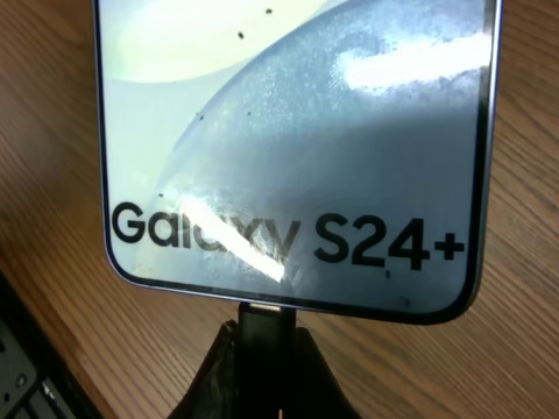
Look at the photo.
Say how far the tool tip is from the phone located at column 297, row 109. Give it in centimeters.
5.9 cm
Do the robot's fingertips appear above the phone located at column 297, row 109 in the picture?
no
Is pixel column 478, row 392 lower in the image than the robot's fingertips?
yes
